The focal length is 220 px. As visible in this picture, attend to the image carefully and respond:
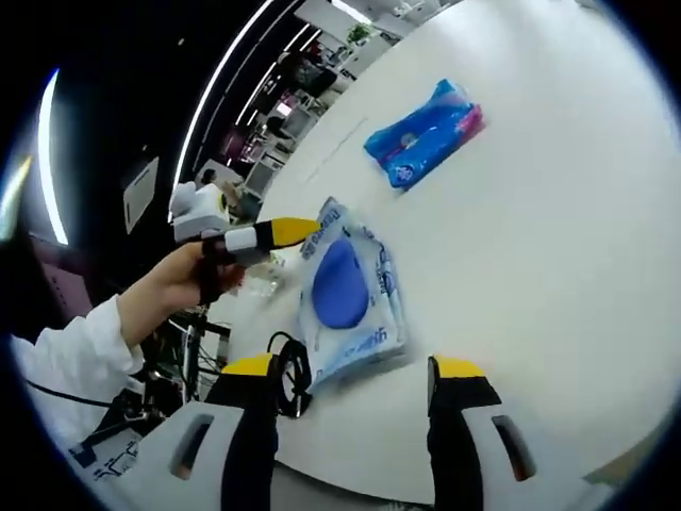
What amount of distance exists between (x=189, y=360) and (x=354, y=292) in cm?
63.6

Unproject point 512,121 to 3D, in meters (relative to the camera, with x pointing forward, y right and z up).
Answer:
(0.133, 0.144, 0.123)

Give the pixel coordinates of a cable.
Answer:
(293, 373)

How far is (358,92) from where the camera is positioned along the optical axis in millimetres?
599

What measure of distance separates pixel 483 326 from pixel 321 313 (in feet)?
0.536

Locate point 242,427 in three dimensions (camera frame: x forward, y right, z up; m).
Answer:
(0.050, -0.035, -0.054)

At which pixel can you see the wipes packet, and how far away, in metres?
[426, 133], 0.208 metres

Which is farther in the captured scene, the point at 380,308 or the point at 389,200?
the point at 389,200

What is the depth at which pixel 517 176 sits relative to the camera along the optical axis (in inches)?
4.82

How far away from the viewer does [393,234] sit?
21.2 centimetres

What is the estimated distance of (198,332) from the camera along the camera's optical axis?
24.52 inches

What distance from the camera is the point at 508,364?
0.299 feet

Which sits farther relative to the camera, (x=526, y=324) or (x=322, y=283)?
(x=322, y=283)

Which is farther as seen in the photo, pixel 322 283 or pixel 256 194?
pixel 256 194

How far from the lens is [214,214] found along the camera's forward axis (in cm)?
22.1

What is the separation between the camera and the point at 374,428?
0.453ft

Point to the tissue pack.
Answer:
(351, 293)

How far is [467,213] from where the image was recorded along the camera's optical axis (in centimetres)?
15.1

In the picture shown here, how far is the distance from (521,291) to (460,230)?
0.067 meters

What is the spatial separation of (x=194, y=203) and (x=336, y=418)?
0.279 metres
